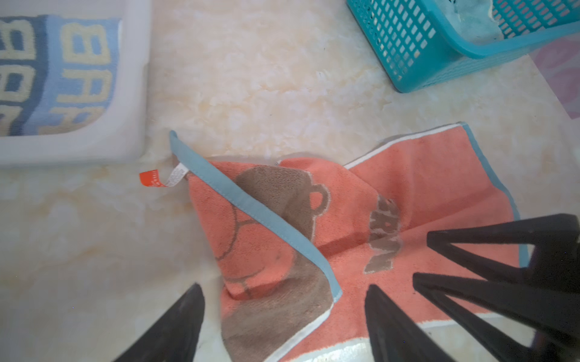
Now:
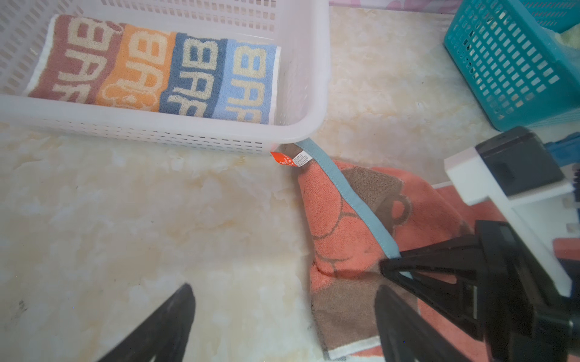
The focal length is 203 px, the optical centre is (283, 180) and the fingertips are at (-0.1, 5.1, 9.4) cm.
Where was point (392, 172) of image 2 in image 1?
[296, 163]
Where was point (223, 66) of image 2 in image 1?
[47, 53]
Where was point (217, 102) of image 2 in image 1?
[38, 103]
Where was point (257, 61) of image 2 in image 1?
[97, 42]
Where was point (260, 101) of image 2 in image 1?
[106, 95]
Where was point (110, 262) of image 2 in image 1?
out of view
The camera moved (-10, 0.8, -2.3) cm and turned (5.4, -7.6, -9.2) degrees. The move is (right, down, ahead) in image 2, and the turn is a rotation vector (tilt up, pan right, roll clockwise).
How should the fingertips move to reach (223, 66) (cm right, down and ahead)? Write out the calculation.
In image 1: (47, 53)
Lens distortion: small
Without the rotation = (47, 53) rotated by (-5.4, 7.6, 9.2) degrees = (129, 64)
Disparity in x = 129 - 223 = -94 px
Pixels from centre = 129 - 283 = -154 px
Depth = (focal length * move right - pixels from centre * move ahead) / disparity = (203 * (-10) - (-154) * (-2.3)) / (-94) = (-2030 - 354.2) / (-94) = -2384.2 / (-94) = 25.4 cm
Right of the camera ≈ -7.4 cm
Down from the camera ≈ -13.4 cm
From the fingertips = (right, down, depth) - fingertips = (-7.4, -13.4, 25.4) - (-0.1, 5.1, 9.4) = (-7.3, -18.5, 16.0) cm
If I closed now, would that point be between the fingertips? no
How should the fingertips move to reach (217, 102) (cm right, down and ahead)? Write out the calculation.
In image 1: (38, 103)
Lens distortion: small
Without the rotation = (38, 103) rotated by (-5.4, 7.6, 9.2) degrees = (113, 102)
Disparity in x = 113 - 217 = -104 px
Pixels from centre = 113 - 283 = -170 px
Depth = (focal length * move right - pixels from centre * move ahead) / disparity = (203 * (-10) - (-170) * (-2.3)) / (-104) = (-2030 - 391) / (-104) = -2421 / (-104) = 23.3 cm
Right of the camera ≈ -7.6 cm
Down from the camera ≈ -8.4 cm
From the fingertips = (right, down, depth) - fingertips = (-7.6, -8.4, 23.3) - (-0.1, 5.1, 9.4) = (-7.5, -13.5, 13.9) cm
If I closed now, would that point be between the fingertips? no
